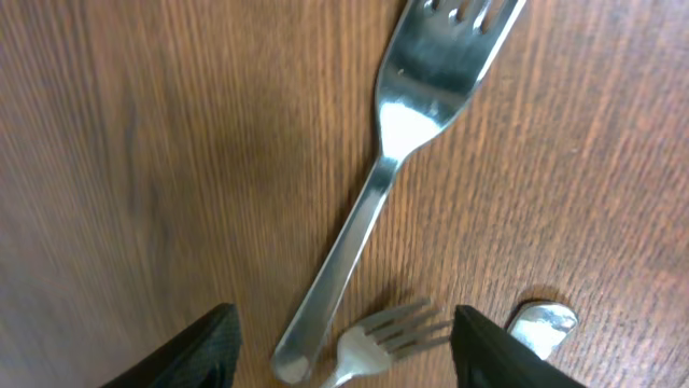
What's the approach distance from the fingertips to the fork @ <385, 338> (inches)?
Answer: 1.3
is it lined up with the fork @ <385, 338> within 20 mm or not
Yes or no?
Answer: No
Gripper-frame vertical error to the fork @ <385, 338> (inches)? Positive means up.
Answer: -1.7
